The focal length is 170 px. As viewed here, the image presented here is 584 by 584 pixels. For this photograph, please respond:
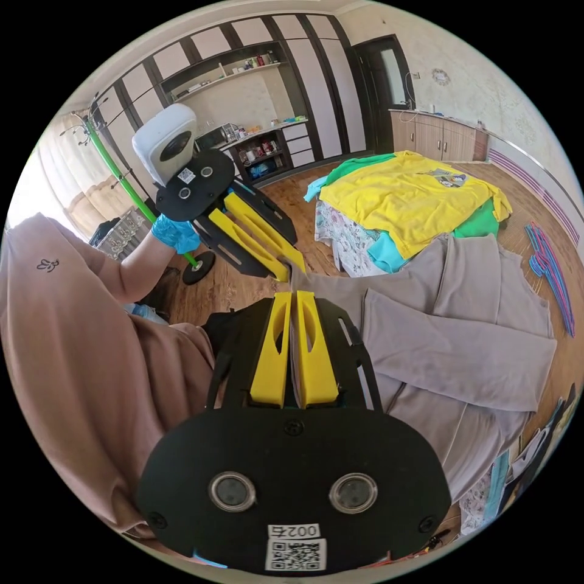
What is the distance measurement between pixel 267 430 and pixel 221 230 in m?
0.136

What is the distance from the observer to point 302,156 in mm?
2483

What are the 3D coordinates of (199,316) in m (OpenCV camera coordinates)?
(-0.891, 0.198, 1.471)

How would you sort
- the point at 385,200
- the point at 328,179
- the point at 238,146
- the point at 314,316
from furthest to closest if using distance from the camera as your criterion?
the point at 238,146, the point at 328,179, the point at 385,200, the point at 314,316

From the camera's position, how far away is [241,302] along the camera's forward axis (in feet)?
4.627

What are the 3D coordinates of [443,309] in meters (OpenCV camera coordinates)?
(0.334, 0.030, 0.289)

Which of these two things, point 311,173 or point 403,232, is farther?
point 311,173

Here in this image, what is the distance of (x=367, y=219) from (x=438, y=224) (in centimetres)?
23.7

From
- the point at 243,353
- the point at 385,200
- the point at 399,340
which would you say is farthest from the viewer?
the point at 385,200

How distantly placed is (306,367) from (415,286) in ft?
1.259

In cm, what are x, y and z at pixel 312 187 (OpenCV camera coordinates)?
(10.3, -57.4, 79.5)

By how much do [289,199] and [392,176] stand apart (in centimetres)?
188.0

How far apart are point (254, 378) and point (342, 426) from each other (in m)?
0.039

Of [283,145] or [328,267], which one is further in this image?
[283,145]

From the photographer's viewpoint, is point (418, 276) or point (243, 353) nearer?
point (243, 353)

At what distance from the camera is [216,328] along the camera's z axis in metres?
0.306

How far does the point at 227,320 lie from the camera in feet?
1.039

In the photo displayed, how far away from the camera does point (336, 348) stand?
0.255 feet

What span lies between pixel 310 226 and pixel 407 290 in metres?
1.535

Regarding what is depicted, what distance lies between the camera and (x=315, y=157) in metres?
2.558

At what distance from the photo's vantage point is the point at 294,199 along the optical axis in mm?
2135

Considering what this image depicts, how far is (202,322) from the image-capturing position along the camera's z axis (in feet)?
4.670

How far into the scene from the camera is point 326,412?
48mm
